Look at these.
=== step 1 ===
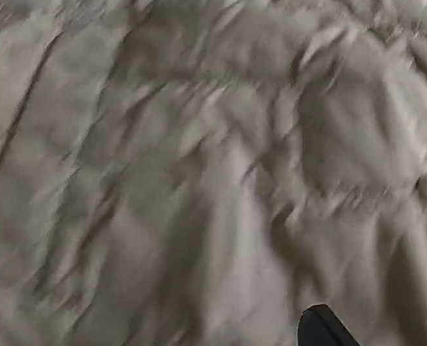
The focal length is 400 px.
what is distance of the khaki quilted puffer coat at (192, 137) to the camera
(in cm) 17.7
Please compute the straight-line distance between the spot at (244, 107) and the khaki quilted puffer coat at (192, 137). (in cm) 3.0
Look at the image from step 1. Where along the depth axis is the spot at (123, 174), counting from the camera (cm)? 17.1
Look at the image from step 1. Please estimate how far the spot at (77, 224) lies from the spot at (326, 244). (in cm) 10.9
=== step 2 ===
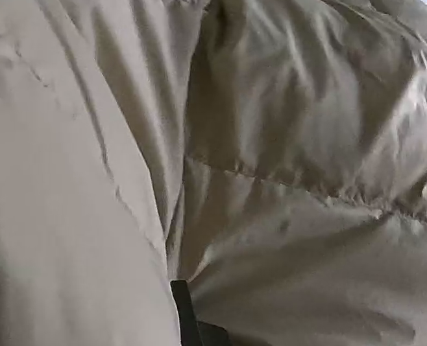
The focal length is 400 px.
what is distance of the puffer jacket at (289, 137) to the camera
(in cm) 13.8
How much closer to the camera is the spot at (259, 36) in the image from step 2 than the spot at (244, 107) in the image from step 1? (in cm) 3.7
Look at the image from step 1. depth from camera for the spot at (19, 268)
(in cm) 15.2
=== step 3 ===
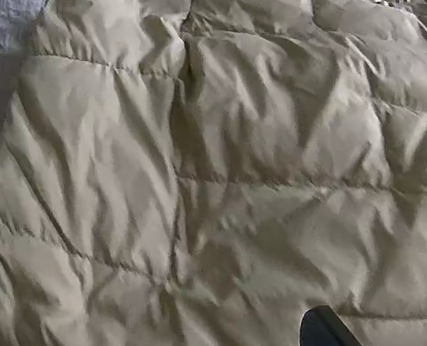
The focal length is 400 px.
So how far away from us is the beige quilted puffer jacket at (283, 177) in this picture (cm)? 20.7
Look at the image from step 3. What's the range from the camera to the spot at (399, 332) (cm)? 18.1
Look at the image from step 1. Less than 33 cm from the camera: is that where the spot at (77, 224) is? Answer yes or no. yes
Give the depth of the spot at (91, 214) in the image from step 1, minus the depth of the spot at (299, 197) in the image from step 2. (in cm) 2.9
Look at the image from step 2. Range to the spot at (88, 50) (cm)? 10.9
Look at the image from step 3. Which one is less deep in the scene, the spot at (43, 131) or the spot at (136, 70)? spot at (43, 131)
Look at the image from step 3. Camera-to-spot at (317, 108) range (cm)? 21.1
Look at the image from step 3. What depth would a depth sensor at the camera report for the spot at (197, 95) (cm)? 21.8
